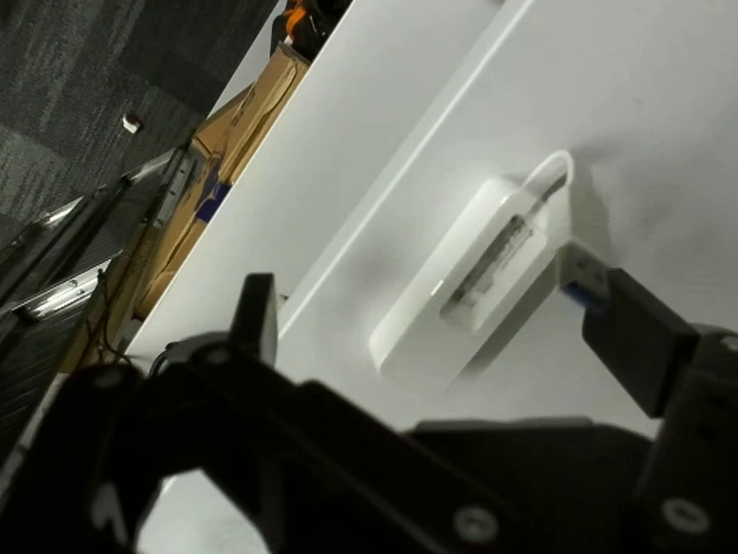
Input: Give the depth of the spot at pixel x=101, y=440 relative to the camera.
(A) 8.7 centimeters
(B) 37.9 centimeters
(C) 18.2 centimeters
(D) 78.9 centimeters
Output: (A) 8.7 centimeters
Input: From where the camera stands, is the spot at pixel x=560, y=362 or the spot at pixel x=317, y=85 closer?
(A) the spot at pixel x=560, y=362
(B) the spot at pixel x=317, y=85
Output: (A) the spot at pixel x=560, y=362
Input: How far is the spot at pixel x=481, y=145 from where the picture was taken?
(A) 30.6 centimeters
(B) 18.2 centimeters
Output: (B) 18.2 centimeters
